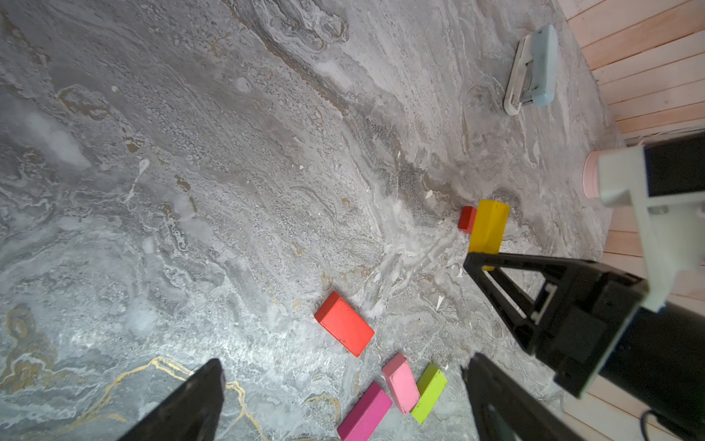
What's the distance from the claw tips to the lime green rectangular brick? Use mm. 265mm away.
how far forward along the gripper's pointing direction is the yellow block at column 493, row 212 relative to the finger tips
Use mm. 124mm along the approach axis.
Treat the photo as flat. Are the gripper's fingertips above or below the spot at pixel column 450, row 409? In the photo, the gripper's fingertips are above the spot at pixel column 450, row 409.
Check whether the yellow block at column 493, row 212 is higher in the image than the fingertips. Yes.
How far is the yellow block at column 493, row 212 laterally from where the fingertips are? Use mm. That's 121mm right.
